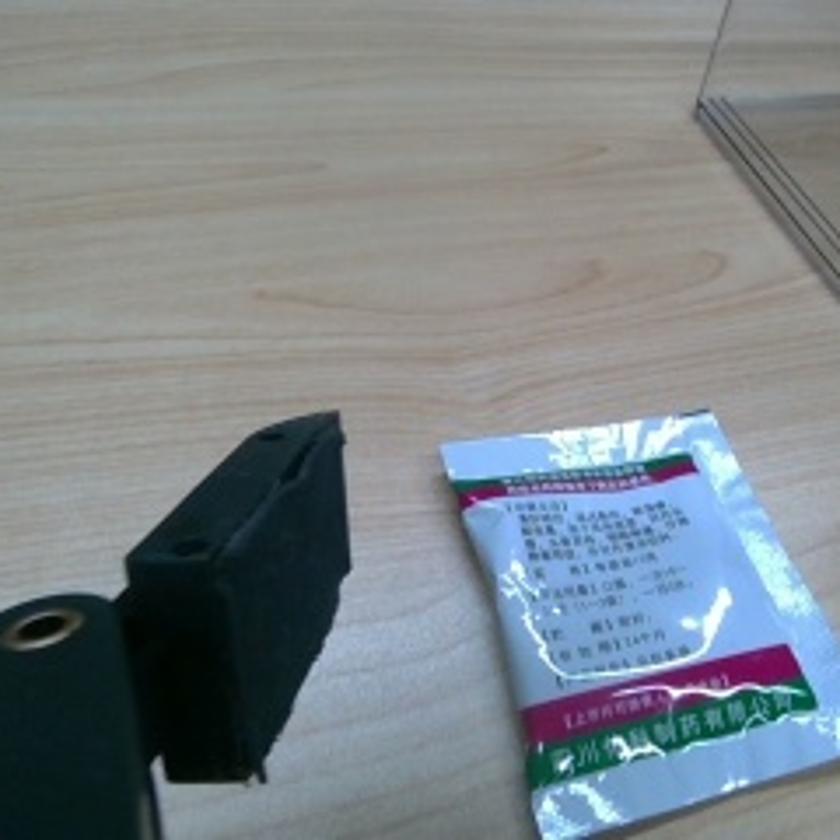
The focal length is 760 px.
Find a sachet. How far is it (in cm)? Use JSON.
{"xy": [652, 614], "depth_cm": 15.4}
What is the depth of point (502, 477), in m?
0.169
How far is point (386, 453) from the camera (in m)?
0.177
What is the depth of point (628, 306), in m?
0.221
